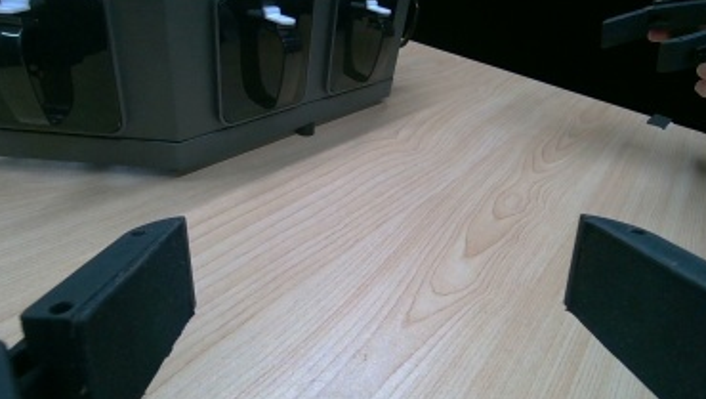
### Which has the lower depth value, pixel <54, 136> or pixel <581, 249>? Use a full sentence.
Of pixel <54, 136> and pixel <581, 249>, the lower depth value goes to pixel <581, 249>.

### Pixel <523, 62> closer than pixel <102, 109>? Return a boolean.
false

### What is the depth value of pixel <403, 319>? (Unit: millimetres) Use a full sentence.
The distance between the lens and pixel <403, 319> is 235mm.

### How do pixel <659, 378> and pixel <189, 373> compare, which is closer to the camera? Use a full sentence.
Looking at pixel <659, 378> and pixel <189, 373>, the camera sits closer to pixel <659, 378>.

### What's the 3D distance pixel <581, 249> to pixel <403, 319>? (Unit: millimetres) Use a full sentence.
The Euclidean distance from pixel <581, 249> to pixel <403, 319> measures 151mm.

